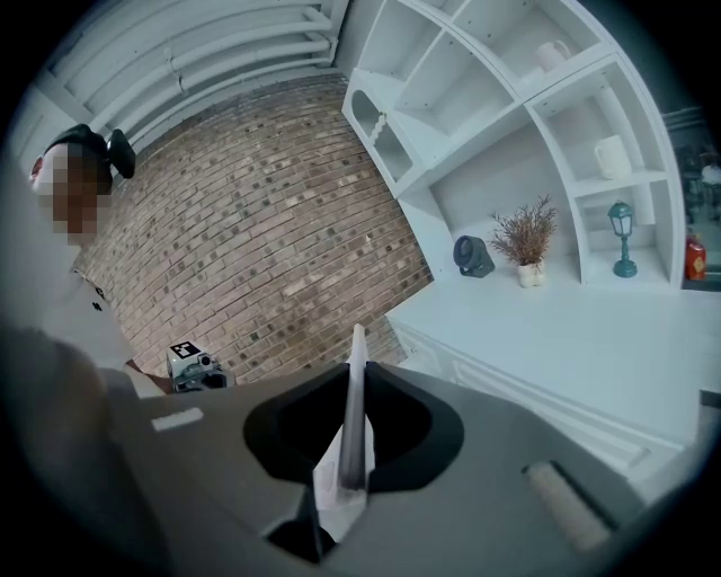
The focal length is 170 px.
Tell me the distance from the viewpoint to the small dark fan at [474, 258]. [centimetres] 65.7cm
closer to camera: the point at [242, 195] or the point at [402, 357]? the point at [242, 195]
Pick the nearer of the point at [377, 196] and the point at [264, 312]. the point at [264, 312]
